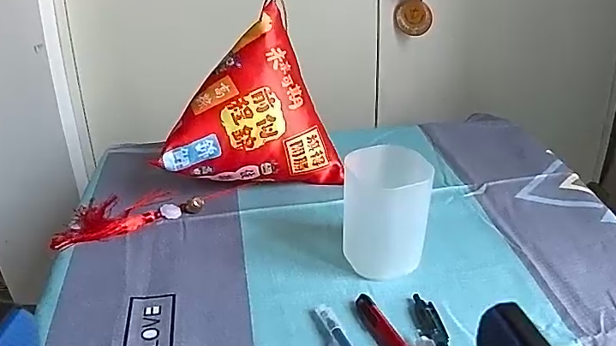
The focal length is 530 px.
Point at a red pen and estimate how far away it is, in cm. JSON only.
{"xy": [369, 315], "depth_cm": 39.2}
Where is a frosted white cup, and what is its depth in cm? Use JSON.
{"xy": [373, 206], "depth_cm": 40.9}
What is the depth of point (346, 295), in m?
0.42
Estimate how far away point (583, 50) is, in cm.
87.5
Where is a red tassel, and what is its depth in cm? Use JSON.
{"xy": [92, 222], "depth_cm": 52.5}
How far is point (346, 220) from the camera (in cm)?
44.8
